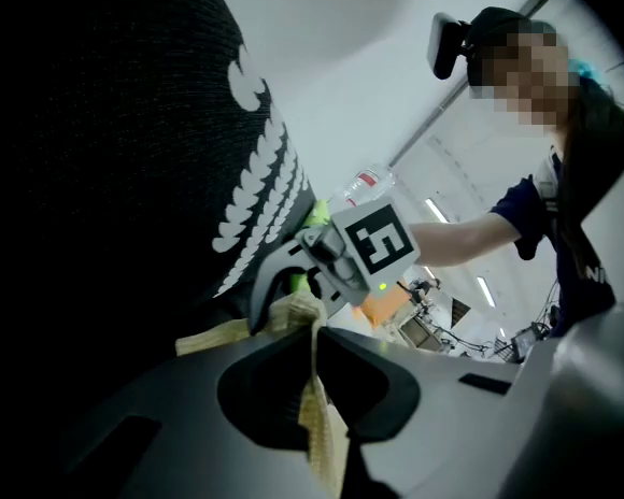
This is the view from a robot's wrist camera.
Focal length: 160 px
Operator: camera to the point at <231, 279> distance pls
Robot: Approx. 0.242 meters
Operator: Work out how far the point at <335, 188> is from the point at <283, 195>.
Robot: Approx. 0.875 meters
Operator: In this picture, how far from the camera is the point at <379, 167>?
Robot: Approx. 1.168 meters
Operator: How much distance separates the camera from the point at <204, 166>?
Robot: Approx. 0.093 meters
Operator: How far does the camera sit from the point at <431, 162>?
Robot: Approx. 2.343 meters
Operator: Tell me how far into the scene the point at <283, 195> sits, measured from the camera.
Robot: Approx. 0.244 meters
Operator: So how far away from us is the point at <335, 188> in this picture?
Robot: Approx. 1.034 meters
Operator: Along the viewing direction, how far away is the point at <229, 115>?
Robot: Approx. 0.087 meters
